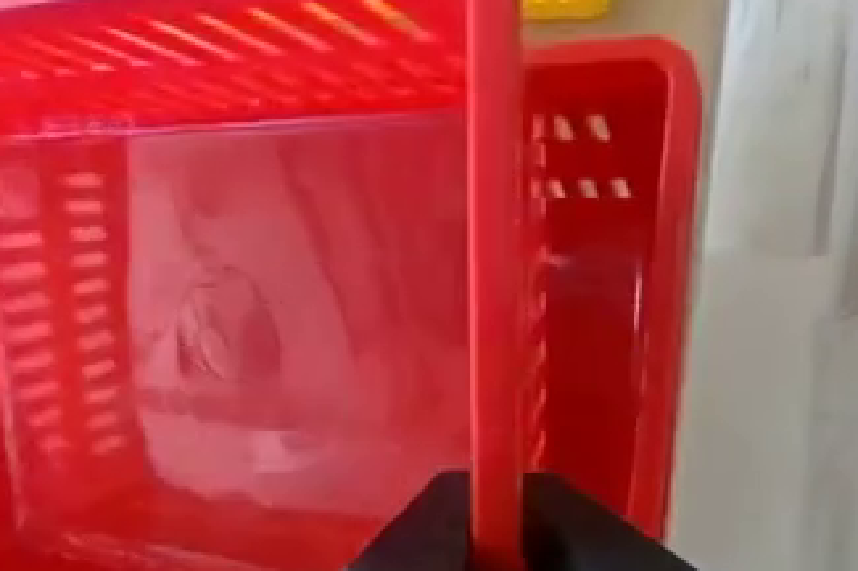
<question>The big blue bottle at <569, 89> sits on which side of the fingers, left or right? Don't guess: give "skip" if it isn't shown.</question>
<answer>skip</answer>
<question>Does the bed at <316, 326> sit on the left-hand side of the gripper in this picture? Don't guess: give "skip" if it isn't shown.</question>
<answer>skip</answer>
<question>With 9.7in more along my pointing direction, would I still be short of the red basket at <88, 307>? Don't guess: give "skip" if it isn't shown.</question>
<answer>No</answer>
